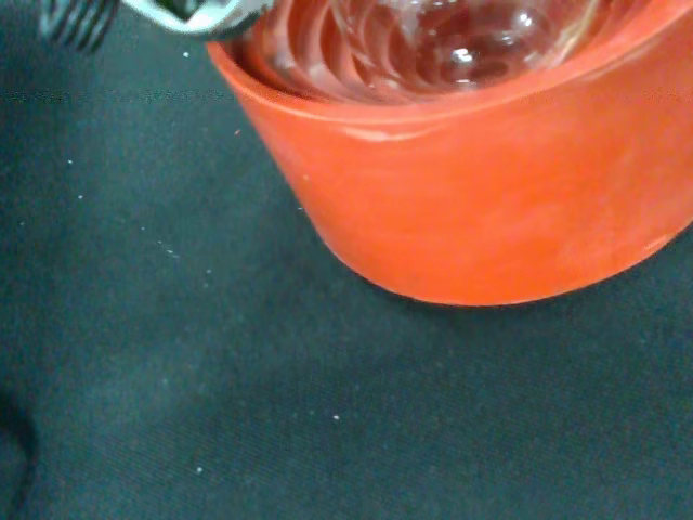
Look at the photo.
Q: I'd like the distance from the camera to the point at <420, 342>. Report lengths in mm.
A: ~134 millimetres
Q: I'd like the distance from the camera to the point at <375, 284>. Report lengths in mm.
A: ~143 millimetres
Q: I'd like the distance from the camera to the point at <414, 380>. Report lengths in mm.
A: ~130 millimetres
Q: I'd like the distance from the camera to the point at <246, 203>. Report lengths in mm.
A: ~167 millimetres
Q: I'd like the distance from the camera to the point at <521, 456>. Report lengths in mm.
A: ~117 millimetres
Q: I'd like the distance from the camera to the point at <221, 93>. Report lengths in mm.
A: ~191 millimetres
Q: Depth estimate for the point at <96, 401>, please. Report lengths in mm.
A: ~151 millimetres
